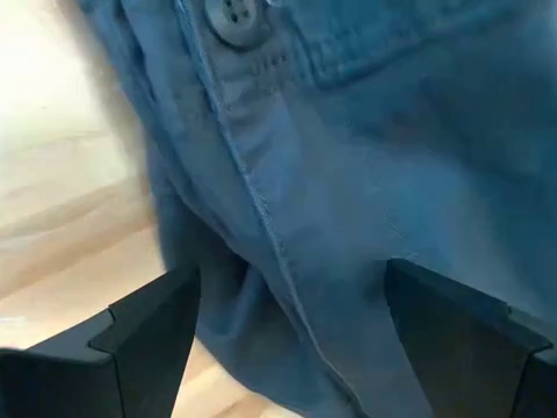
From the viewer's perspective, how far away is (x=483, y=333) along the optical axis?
0.068 metres

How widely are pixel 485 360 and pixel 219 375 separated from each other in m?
0.131

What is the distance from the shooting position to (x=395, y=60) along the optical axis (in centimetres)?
11.5

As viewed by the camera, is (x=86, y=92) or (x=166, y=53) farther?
(x=86, y=92)

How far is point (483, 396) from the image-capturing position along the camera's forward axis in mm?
69

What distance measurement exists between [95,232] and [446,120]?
128 mm

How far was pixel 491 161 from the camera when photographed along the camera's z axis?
0.431ft

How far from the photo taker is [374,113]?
0.120 meters

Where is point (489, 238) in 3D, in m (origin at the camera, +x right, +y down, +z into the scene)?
(0.074, 0.010, 0.137)

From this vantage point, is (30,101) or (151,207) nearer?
(30,101)

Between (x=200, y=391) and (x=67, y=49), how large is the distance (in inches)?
5.88

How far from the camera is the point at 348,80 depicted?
115 millimetres

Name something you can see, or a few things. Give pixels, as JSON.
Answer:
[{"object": "button", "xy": [232, 17]}]

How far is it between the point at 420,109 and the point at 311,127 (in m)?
0.036

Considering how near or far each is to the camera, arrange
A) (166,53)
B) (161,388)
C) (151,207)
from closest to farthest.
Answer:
1. (161,388)
2. (166,53)
3. (151,207)

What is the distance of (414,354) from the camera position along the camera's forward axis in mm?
93

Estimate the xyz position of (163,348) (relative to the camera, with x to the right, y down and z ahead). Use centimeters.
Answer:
(-2.5, 3.0, 7.8)

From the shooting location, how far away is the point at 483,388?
0.226 ft
